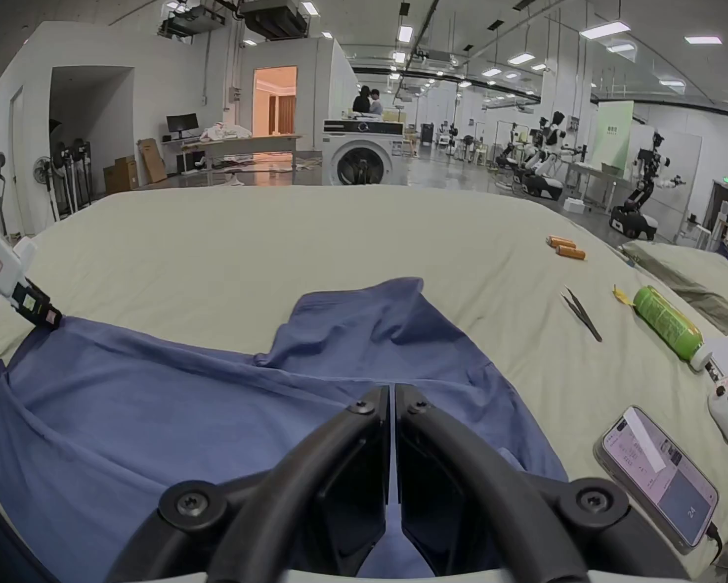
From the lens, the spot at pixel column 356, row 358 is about 282 mm away.
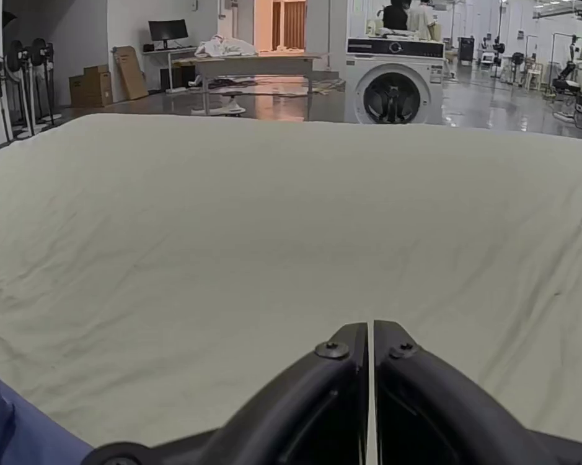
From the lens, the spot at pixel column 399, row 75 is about 1900 mm away.
